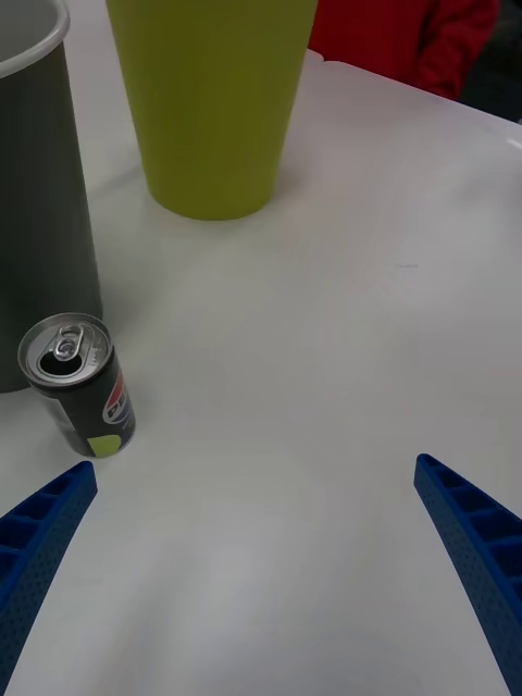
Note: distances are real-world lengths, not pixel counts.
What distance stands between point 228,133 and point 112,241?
16.5 centimetres

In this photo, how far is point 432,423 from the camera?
0.363 meters

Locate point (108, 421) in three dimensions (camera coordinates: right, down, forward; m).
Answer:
(-0.100, 0.047, 0.282)

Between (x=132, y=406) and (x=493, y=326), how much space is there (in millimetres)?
361

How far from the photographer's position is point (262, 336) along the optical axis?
401mm

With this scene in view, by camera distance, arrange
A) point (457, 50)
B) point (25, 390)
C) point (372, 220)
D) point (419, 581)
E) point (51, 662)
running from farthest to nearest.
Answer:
point (457, 50), point (372, 220), point (25, 390), point (419, 581), point (51, 662)

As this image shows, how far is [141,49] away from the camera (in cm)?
35.5

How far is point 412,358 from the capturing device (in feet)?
1.320

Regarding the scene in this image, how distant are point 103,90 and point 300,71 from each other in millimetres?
388

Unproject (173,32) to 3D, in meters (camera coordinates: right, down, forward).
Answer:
(-0.067, -0.249, 0.330)

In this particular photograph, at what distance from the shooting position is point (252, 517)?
30.5cm

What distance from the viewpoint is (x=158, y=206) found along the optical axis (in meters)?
0.498

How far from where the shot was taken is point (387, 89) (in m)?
0.750

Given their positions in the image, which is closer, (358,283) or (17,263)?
(17,263)

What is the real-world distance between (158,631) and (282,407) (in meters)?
0.179

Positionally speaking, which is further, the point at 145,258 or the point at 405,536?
the point at 145,258

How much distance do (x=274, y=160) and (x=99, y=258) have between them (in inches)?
8.54

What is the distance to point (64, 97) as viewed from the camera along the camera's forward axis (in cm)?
23.6

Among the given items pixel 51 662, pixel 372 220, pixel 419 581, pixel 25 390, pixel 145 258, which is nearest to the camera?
pixel 51 662

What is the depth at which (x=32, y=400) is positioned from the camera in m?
0.340

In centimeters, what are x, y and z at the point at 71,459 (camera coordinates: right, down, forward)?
(-14.0, 8.1, 31.6)

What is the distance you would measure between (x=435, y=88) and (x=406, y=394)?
0.706m

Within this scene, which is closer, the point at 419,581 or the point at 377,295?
the point at 419,581
